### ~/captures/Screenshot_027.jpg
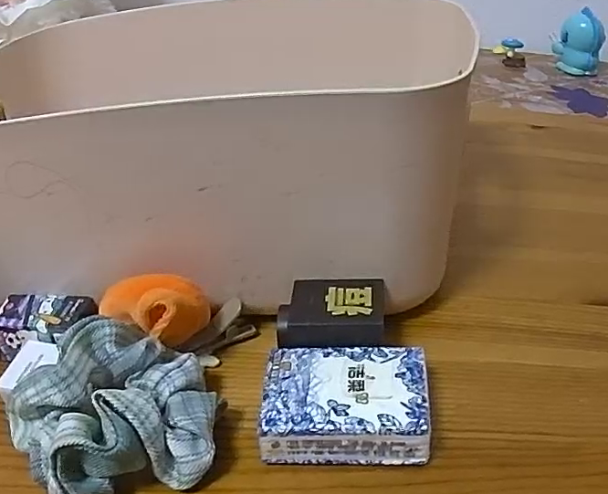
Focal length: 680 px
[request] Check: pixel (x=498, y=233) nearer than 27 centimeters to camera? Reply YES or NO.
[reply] NO.
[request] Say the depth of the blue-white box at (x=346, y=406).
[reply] 24.2 centimeters.
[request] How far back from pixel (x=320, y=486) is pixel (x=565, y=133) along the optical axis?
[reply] 26.6 centimeters.
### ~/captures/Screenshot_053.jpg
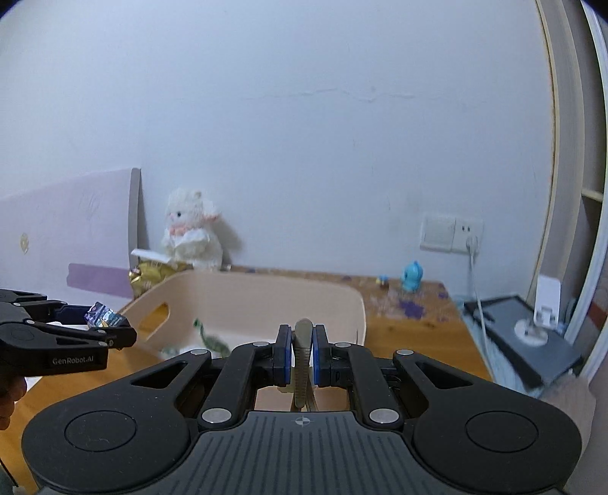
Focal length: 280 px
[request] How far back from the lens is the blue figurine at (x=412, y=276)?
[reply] 61.2 centimeters.
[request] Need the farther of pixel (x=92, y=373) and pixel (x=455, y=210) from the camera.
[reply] Pixel (x=455, y=210).
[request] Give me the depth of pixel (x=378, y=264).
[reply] 69.7 centimeters.
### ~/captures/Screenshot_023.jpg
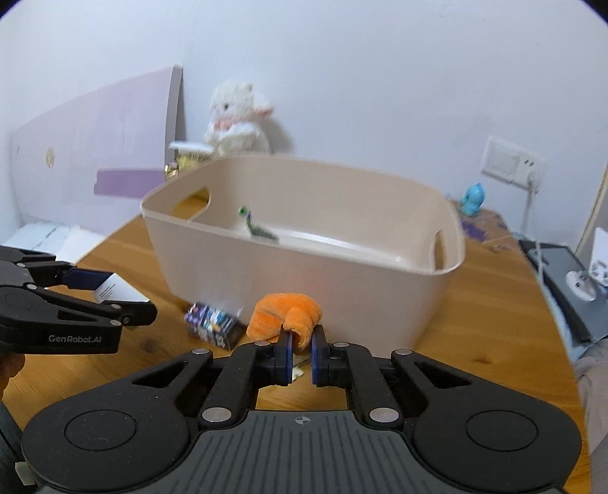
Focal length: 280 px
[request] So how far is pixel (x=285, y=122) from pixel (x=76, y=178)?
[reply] 82.3 centimeters.
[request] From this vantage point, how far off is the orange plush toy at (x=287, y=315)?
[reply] 12.9 centimeters.
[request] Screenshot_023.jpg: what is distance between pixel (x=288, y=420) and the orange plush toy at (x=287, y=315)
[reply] 7.5 centimeters.
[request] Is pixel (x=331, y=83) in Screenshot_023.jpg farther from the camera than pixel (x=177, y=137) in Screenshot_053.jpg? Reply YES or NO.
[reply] NO.
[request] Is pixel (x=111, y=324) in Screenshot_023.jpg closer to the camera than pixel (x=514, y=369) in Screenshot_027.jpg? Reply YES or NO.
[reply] YES.
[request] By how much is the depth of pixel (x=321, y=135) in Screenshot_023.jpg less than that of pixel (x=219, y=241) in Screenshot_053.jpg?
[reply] 13.0 centimeters.
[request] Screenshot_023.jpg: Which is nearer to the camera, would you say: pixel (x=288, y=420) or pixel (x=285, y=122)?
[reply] Pixel (x=288, y=420).
